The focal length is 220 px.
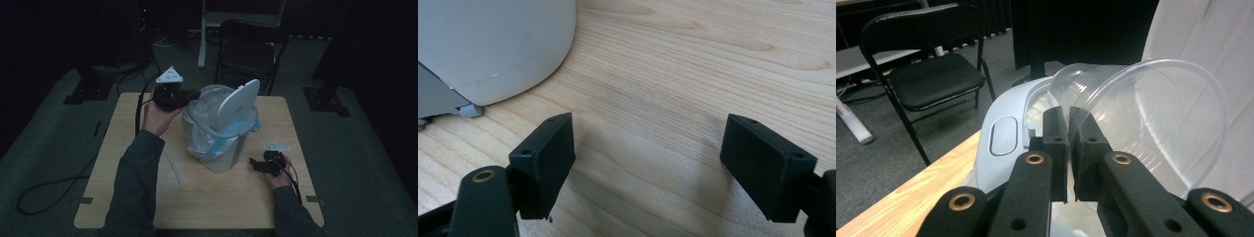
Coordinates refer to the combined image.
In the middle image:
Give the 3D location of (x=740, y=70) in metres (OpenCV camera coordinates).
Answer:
(0.074, -0.031, 0.138)

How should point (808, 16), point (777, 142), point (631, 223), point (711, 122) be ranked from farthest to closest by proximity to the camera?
1. point (808, 16)
2. point (711, 122)
3. point (631, 223)
4. point (777, 142)

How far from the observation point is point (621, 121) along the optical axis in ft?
0.412

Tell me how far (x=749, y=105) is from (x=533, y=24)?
5.04 inches

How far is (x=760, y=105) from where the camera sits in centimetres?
12.6

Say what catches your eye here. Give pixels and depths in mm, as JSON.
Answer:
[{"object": "table", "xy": [694, 74], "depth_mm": 138}]

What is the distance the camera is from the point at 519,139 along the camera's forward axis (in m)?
0.124

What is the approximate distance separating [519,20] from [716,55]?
12.0cm

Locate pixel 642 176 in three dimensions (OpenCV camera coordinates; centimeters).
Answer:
(0.8, 3.0, 11.0)

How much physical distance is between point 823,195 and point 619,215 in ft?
0.252

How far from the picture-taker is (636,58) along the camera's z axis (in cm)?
14.7

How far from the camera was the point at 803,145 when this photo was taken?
0.114 m

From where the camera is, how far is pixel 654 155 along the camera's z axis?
0.378 feet

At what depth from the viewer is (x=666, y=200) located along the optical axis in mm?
105

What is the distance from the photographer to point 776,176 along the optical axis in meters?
0.065

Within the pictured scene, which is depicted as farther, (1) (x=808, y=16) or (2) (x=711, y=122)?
(1) (x=808, y=16)

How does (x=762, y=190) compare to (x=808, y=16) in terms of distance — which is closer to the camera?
(x=762, y=190)

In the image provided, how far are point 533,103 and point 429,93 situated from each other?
4.9 centimetres
